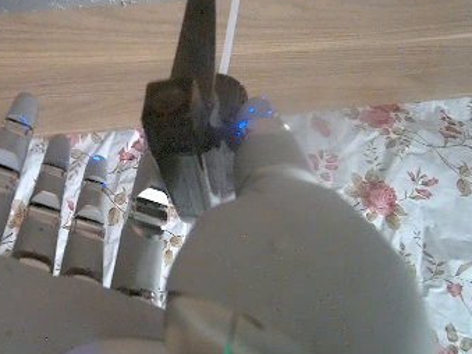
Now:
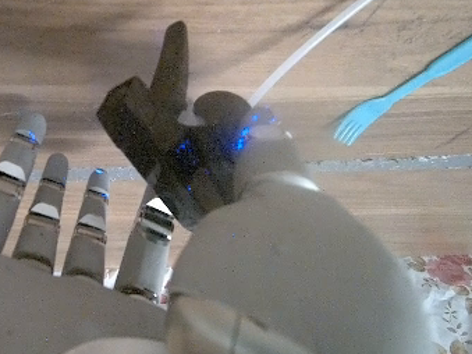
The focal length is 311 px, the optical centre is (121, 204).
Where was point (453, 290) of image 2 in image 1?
[377, 131]
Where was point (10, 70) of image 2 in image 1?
out of view
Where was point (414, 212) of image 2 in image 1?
[336, 46]
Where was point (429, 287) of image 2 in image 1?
[357, 131]
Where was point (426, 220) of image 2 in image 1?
[350, 57]
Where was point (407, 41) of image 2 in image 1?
out of view
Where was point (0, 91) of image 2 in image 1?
out of view
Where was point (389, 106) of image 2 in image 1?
out of view
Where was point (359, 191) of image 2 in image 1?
[283, 18]
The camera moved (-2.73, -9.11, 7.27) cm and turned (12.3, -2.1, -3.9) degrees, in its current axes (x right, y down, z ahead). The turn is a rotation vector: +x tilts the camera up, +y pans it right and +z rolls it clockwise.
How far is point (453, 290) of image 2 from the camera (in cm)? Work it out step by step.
Match in image 1: (377, 131)
Lens distortion: small, but non-square pixels can throw off triangulation
Depth by eye ≈ 48.4 cm
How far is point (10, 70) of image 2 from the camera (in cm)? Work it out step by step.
Match in image 1: out of view, so can't triangulate
Depth by eye ≈ 16.7 cm
